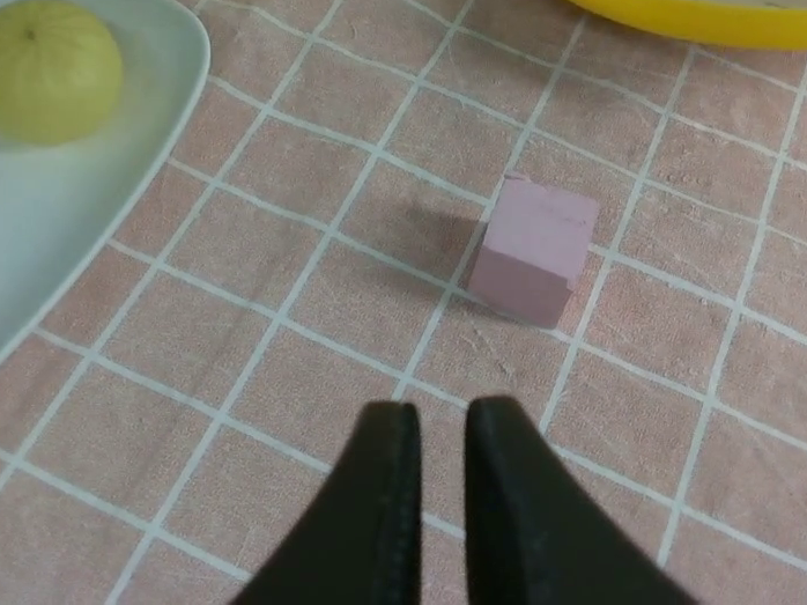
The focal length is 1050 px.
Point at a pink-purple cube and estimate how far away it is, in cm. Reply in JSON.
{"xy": [540, 230], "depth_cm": 35.7}
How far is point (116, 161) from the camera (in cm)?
38.7
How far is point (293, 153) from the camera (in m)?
0.410
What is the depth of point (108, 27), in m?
0.417
